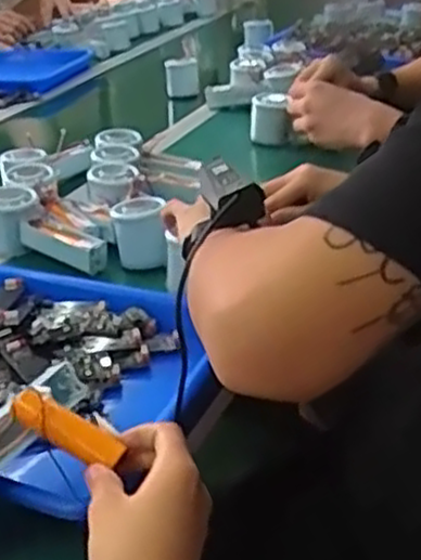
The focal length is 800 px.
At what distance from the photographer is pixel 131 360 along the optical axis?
0.619 meters

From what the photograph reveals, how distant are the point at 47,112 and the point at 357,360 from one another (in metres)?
1.128

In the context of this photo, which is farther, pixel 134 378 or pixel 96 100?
pixel 96 100

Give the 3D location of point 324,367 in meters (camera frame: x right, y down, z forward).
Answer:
(0.053, 0.040, 0.377)

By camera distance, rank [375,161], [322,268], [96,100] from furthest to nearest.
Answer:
[96,100] > [375,161] > [322,268]

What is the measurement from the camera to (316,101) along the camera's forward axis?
995mm

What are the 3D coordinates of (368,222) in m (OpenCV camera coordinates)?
(0.079, -0.029, 0.411)

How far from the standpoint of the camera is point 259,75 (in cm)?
125.5

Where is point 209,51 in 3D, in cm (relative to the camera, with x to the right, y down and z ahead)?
(-0.2, -62.0, 214.3)

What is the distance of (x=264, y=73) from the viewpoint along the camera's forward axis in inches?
49.61

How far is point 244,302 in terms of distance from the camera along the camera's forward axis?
37.2 cm

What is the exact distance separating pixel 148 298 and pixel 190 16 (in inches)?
58.14

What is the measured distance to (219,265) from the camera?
42.5 centimetres

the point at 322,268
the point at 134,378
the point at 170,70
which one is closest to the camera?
the point at 322,268

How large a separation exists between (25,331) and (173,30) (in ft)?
4.756

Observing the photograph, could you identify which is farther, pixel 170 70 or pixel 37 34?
pixel 37 34

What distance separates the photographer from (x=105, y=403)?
0.581 m

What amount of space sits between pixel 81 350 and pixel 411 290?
1.039 feet

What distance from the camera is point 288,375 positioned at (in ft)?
1.231

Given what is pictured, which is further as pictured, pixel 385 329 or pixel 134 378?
pixel 134 378

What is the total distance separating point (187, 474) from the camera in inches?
16.20

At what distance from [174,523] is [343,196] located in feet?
0.600

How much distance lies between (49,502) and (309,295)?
8.33 inches
